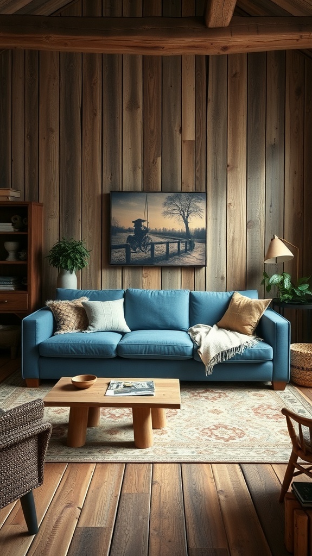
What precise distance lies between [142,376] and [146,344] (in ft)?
0.98

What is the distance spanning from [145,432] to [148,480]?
1.32ft

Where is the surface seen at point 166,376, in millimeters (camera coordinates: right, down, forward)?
(91, 868, 4145)

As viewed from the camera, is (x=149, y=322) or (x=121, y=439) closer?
(x=121, y=439)

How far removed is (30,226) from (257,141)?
2.58 m

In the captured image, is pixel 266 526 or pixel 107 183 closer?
pixel 266 526

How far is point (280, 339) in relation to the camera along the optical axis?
4.09 m

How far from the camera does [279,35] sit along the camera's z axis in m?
4.08

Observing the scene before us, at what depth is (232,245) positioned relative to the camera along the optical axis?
5.15 meters

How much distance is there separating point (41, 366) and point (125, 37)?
2.97m

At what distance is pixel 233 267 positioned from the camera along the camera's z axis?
515 centimetres

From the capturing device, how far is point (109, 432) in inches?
124

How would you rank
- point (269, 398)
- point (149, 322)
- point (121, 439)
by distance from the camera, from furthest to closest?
point (149, 322) → point (269, 398) → point (121, 439)

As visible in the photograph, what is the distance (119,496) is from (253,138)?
13.0 feet

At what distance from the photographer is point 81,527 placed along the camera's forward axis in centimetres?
210

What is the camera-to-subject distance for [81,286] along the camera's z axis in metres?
5.21

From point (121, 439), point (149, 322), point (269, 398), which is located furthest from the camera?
point (149, 322)

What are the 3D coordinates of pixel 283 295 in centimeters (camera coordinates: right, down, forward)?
(126, 17, 465)

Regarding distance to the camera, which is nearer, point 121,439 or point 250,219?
point 121,439

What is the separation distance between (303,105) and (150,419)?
3825mm

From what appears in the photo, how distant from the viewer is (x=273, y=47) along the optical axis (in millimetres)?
4230

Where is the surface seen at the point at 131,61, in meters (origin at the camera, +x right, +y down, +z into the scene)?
(-0.26, -2.33, 5.08)

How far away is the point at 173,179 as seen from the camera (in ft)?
16.8
